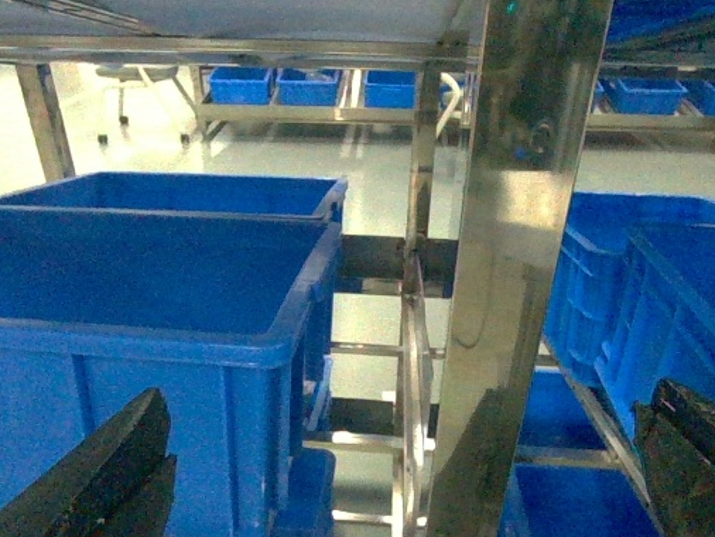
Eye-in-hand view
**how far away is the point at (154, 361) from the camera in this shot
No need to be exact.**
About 15 in

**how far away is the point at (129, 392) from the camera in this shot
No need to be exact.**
About 15 in

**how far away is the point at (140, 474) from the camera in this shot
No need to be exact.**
About 3 in

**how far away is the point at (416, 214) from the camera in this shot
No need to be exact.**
About 40 in

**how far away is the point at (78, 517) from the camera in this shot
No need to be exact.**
About 3 in

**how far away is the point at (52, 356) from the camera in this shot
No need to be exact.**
About 15 in

